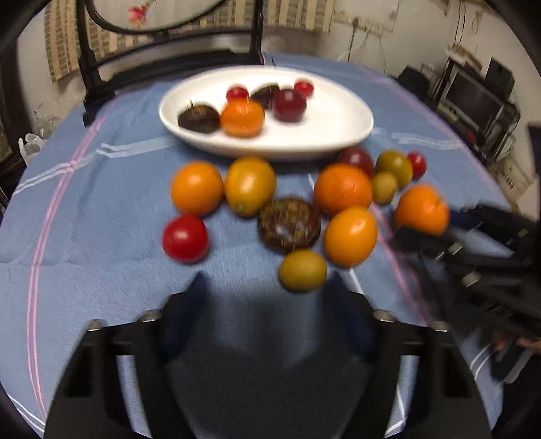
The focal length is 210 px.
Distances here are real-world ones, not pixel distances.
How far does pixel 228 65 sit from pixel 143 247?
14.83 inches

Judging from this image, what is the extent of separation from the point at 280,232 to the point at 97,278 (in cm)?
13.8

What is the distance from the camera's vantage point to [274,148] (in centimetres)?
14.4

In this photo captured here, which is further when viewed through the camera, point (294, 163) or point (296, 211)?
point (294, 163)

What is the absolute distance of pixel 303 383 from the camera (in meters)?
0.090

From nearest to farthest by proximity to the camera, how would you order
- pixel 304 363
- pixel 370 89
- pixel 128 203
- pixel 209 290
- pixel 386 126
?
pixel 304 363, pixel 209 290, pixel 128 203, pixel 386 126, pixel 370 89

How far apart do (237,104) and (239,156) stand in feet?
0.188

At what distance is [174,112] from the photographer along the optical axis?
0.202 meters

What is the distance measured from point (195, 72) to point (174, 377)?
0.463 meters

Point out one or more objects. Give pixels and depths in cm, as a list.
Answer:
- small yellow-green fruit [301, 269]: 11.2 cm

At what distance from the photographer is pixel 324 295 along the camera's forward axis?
122 millimetres

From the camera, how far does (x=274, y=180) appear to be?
14.5 centimetres

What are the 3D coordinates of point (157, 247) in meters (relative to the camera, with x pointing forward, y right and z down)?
(0.130, -0.077, 0.018)

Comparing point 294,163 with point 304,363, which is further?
point 294,163

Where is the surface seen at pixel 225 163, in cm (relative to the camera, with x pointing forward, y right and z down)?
(18.0, -3.8, -5.3)

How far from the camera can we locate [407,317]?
0.372 feet

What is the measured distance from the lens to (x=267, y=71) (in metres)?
0.283

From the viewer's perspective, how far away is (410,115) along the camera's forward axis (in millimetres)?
318
